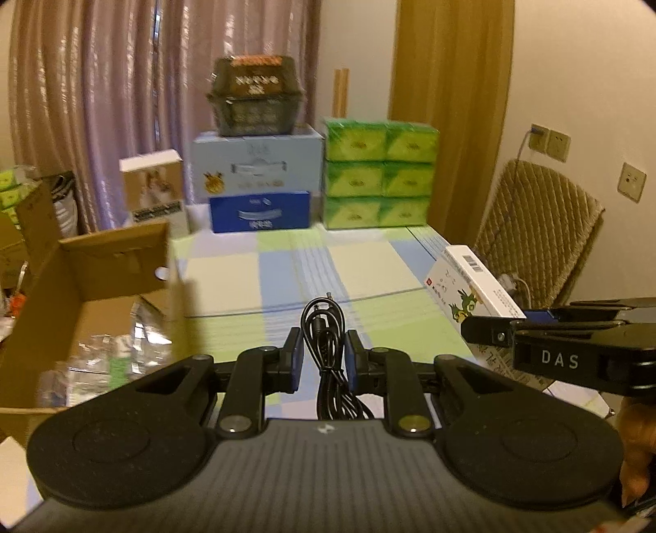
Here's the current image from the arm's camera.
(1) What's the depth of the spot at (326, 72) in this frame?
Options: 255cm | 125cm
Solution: 125cm
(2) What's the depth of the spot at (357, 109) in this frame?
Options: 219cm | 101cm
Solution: 101cm
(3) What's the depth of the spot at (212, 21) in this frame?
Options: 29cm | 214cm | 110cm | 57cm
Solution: 110cm
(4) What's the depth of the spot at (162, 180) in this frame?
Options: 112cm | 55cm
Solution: 55cm
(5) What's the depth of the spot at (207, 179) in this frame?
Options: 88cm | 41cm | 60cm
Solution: 60cm
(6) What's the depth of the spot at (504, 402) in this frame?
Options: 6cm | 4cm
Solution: 6cm
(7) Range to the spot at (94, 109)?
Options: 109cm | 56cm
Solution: 109cm
